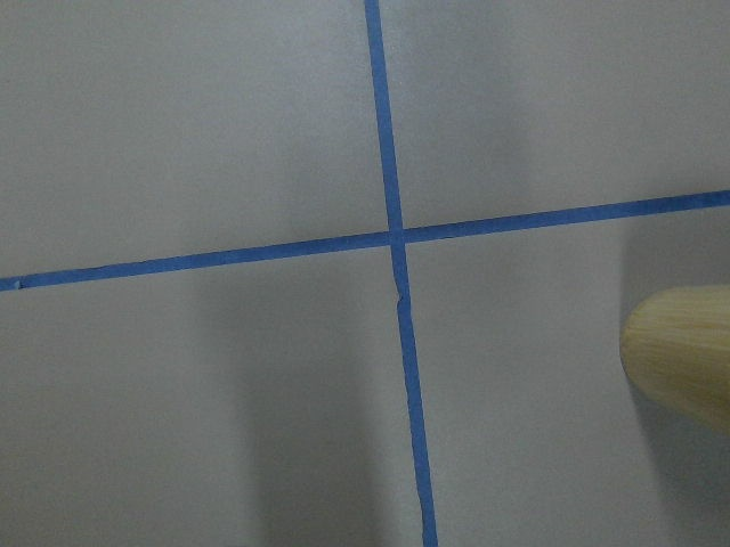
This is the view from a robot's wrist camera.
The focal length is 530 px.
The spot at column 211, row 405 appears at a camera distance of 38.3 centimetres.
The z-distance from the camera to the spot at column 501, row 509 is 36.2 centimetres.
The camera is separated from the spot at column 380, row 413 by 37.1 centimetres.
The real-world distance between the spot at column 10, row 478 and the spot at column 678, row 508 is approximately 48.0 centimetres.
